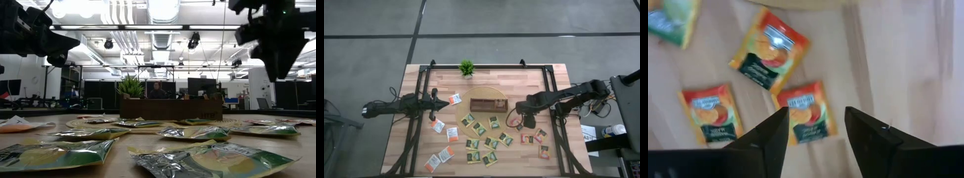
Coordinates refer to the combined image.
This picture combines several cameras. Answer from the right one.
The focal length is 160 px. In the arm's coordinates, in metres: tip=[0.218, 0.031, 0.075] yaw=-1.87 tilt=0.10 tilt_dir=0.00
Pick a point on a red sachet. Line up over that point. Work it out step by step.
Red sachet: pixel (805, 113)
Spot straight below the gripper: (816, 84)
Gap right in the picture ≈ -0.013 m
Gap up in the picture ≈ -0.037 m
Picture right, in the arm's axes = (cos(yaw), sin(yaw)) = (cos(-1.87), sin(-1.87)) = (-0.295, -0.956)
Picture up, in the arm's axes = (-sin(yaw), cos(yaw)) = (0.956, -0.295)
Move = gap right × picture right + gap up × picture up = -0.013 × (-0.295, -0.956) + (-0.037) × (0.956, -0.295) = (-0.032, 0.023) m
Goal = tip + move = (0.218, 0.031) + (-0.032, 0.023) = (0.186, 0.054) m
Distance to move = √((-0.032)² + 0.023²) = 0.039 m
Lined up to begin with (within 0.02 m)? 0.039 ≥ 0.02, so no
